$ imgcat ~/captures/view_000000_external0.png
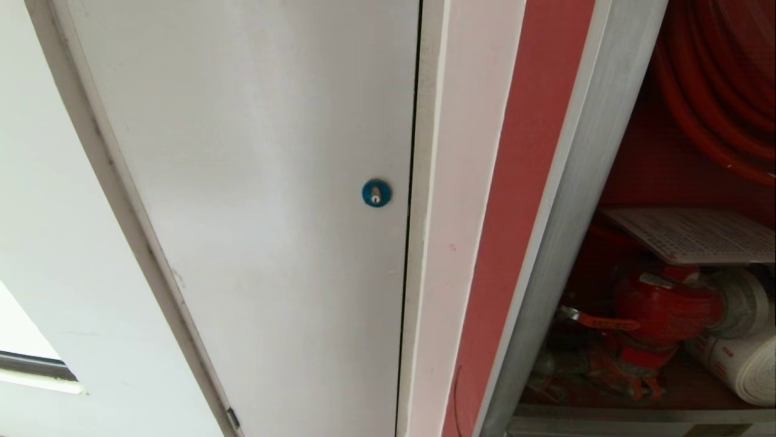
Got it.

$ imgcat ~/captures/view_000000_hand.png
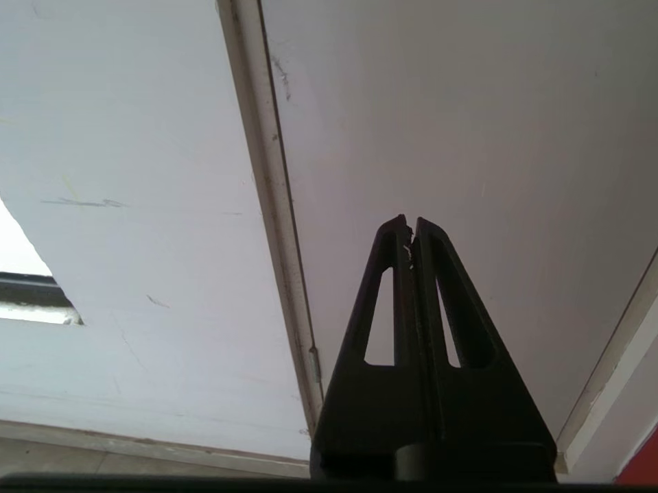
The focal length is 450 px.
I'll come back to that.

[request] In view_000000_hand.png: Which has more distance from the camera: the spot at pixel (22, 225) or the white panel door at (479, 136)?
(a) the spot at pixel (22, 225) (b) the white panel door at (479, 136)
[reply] a
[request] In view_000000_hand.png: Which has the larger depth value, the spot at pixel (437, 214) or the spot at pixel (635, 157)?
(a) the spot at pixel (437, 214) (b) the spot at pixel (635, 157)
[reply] a
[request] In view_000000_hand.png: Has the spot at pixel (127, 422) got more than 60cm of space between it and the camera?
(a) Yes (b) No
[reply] a
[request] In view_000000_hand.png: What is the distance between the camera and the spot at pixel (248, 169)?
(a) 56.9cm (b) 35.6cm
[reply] a
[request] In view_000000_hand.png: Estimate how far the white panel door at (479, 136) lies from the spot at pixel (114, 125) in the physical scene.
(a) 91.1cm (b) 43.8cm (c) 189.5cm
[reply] b
